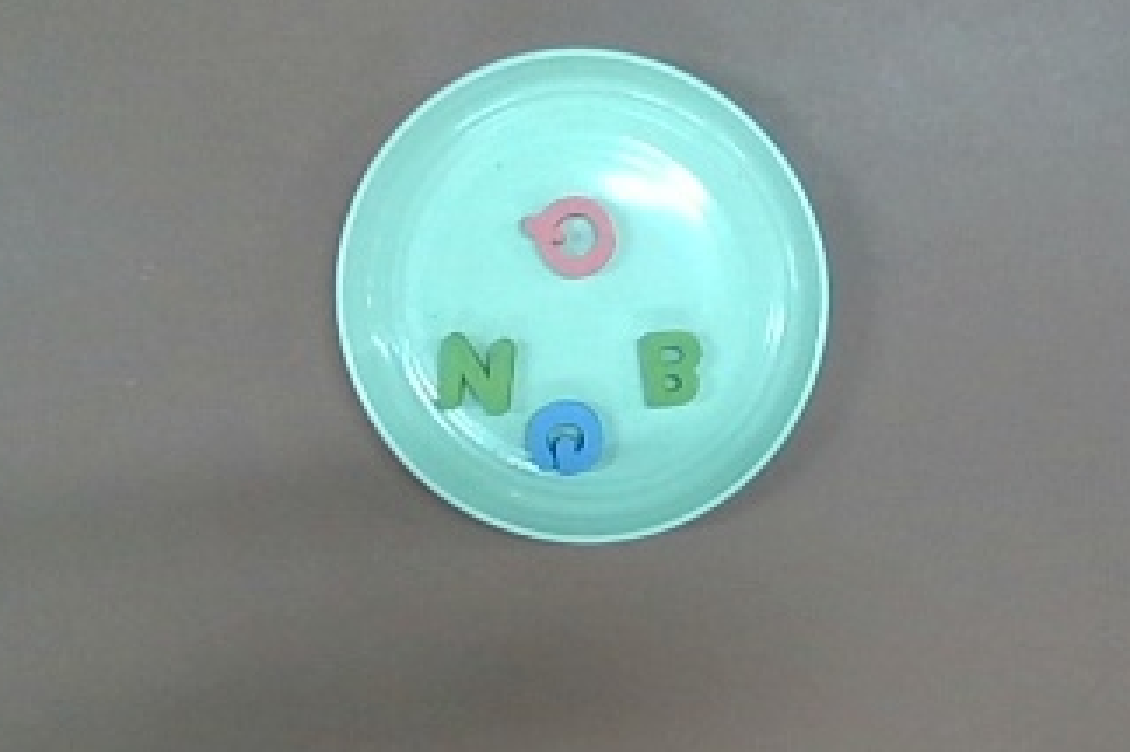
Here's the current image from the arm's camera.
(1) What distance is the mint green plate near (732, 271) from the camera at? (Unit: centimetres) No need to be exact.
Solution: 56
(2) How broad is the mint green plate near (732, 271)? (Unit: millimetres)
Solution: 198
